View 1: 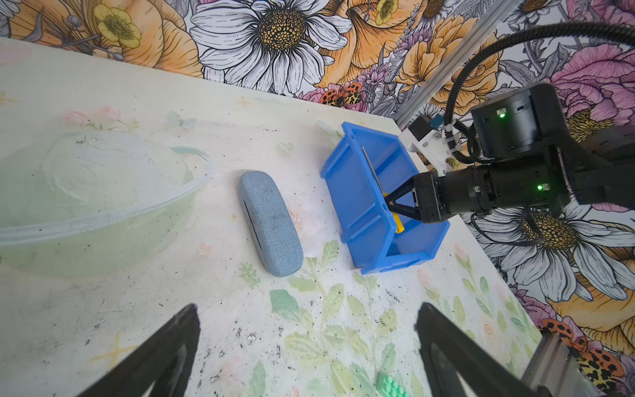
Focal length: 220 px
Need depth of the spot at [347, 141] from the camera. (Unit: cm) ~40.4 cm
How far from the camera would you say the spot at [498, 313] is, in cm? ~50.0 cm
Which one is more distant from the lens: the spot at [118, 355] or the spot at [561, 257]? the spot at [561, 257]
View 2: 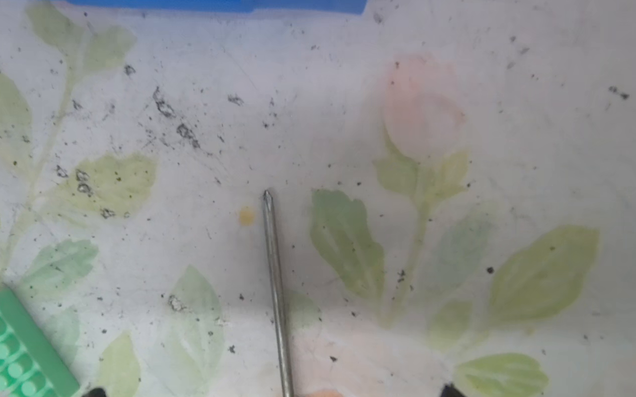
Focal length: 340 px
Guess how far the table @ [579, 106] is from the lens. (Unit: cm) ~15.6 cm
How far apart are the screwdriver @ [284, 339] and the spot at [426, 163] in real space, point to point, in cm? ~9.7 cm
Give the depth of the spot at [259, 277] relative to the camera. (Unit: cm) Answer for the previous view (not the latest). ~30.4 cm
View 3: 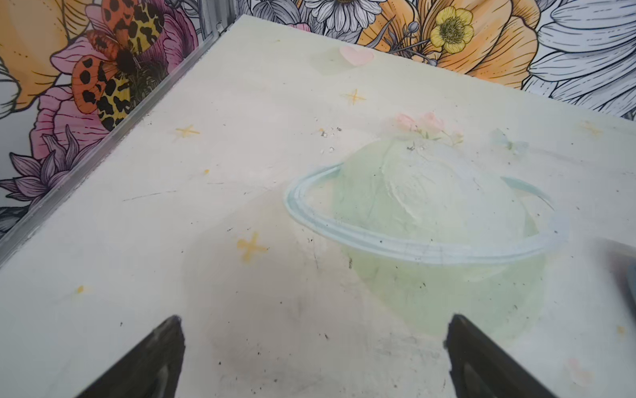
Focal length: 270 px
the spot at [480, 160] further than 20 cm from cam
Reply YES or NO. YES
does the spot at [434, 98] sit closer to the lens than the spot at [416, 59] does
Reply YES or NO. YES
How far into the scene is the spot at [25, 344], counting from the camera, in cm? ~16.6 cm
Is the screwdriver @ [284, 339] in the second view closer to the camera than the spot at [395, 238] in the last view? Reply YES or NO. YES
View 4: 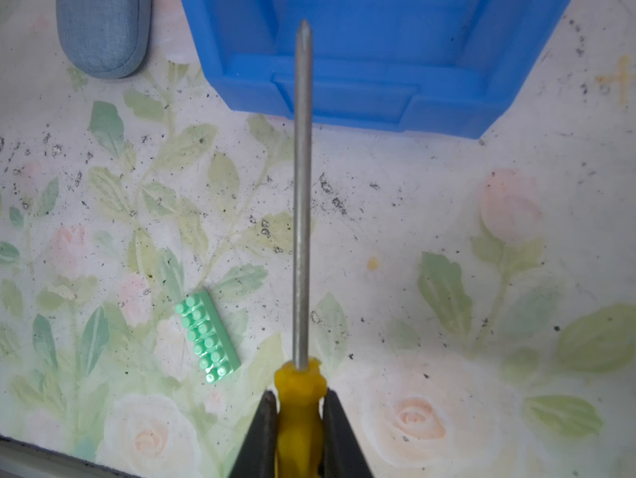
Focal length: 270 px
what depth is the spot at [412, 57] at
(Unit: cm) ~18.5 cm
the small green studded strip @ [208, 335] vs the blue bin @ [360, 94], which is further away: the small green studded strip
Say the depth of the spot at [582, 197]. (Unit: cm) ~16.8 cm
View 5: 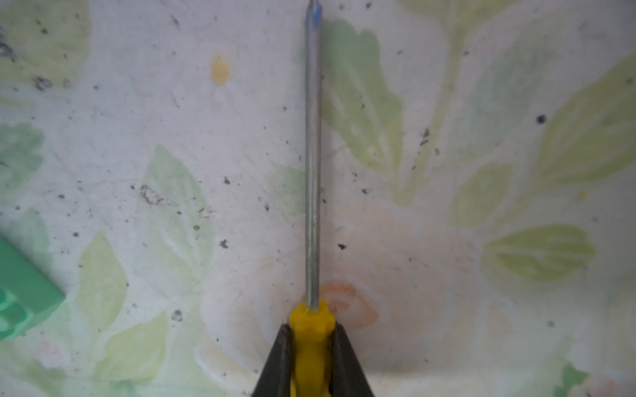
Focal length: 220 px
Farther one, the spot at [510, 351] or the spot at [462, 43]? the spot at [510, 351]
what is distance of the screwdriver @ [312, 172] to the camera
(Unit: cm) ~7.8 cm
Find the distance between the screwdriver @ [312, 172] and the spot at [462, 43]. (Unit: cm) ~6.1 cm
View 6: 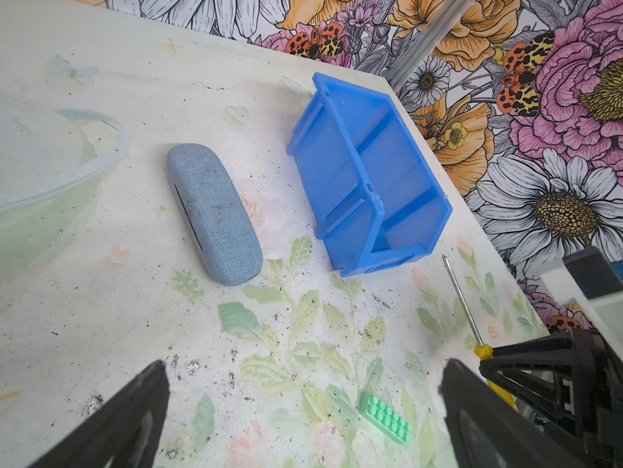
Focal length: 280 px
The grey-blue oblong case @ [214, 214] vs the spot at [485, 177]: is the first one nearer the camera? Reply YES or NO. YES
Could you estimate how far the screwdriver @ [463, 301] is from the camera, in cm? ~48.4 cm
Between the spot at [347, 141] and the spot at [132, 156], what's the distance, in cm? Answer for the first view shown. ~33.3 cm
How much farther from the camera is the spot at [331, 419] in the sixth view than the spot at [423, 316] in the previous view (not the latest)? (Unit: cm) 19.8 cm
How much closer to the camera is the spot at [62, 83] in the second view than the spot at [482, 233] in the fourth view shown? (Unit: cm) 3.1 cm
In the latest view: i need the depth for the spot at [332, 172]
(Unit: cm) ~36.0 cm
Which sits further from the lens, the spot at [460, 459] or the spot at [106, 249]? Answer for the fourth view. the spot at [106, 249]
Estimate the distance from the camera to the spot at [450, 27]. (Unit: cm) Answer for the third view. ~37.9 cm
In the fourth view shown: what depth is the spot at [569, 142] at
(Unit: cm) ~17.1 cm
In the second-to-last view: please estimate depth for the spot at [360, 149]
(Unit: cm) ~7.9 cm
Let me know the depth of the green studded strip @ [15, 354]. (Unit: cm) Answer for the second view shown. ~13.3 cm
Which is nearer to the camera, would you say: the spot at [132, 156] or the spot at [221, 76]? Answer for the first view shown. the spot at [132, 156]
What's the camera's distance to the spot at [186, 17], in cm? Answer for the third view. ~37.5 cm
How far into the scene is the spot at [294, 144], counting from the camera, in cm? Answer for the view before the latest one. ~8.0 cm
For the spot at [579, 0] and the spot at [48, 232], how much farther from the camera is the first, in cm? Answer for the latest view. ~29.7 cm
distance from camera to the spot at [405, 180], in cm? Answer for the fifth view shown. ~8.1 cm
